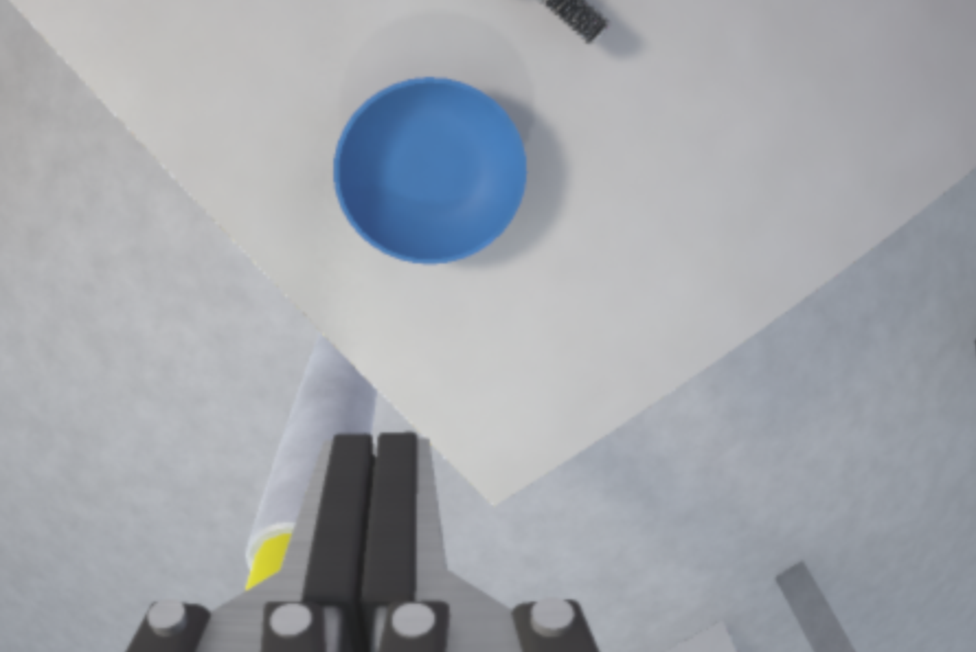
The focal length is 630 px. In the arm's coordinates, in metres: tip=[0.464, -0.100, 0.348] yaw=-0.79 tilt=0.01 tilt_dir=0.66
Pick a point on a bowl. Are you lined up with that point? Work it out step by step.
Bowl: at (430, 170)
Where the gripper would land: (412, 179)
Offset right in the picture ≈ 0.011 m
Offset up in the picture ≈ 0.006 m
Picture right, in the arm's axes = (cos(yaw), sin(yaw)) = (cos(-0.79), sin(-0.79)) = (0.704, -0.710)
Picture up, in the arm's axes = (-sin(yaw), cos(yaw)) = (0.710, 0.704)
Move = offset right × picture right + offset up × picture up = 0.011 × (0.704, -0.710) + 0.006 × (0.710, 0.704) = (0.012, -0.004) m
Goal = tip + move = (0.464, -0.100) + (0.012, -0.004) = (0.476, -0.104) m
Distance to move = √(0.012² + (-0.004)²) = 0.013 m
Lined up (within 0.02 m)? 0.013 < 0.02, so yes
